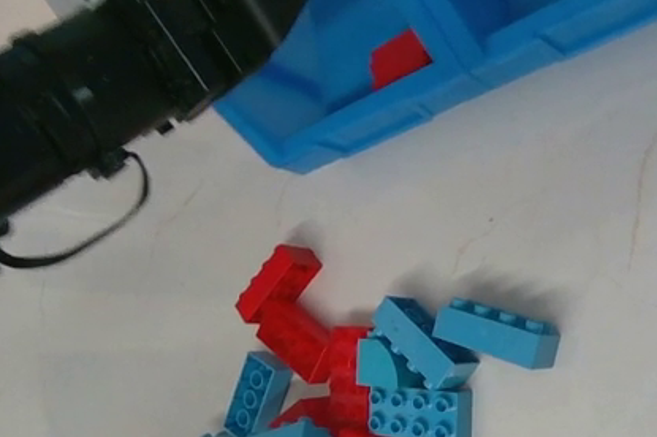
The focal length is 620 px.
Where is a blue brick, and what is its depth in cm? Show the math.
Position in the image: (520, 341)
Opposite edges: (437, 316), (555, 350)
Size in the image = √((555 − 437)² + (350 − 316)²) = 123 px
True size ≈ 6.8 cm
Depth = focal length × true size / size in the image = 620 × 6.8 / 123 = 34.3 cm
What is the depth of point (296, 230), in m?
0.47
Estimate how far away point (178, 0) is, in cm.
24.9
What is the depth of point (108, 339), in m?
0.61
